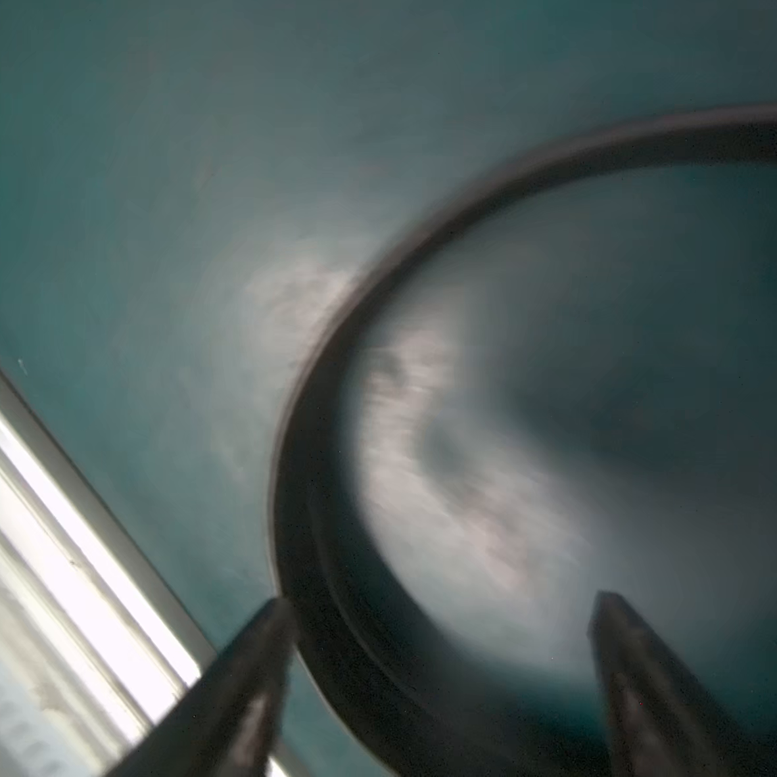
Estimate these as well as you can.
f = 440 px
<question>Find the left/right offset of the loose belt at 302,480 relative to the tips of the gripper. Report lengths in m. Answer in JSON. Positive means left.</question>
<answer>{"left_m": 0.043}</answer>
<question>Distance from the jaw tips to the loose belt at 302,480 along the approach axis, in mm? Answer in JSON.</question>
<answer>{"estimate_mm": 57}</answer>
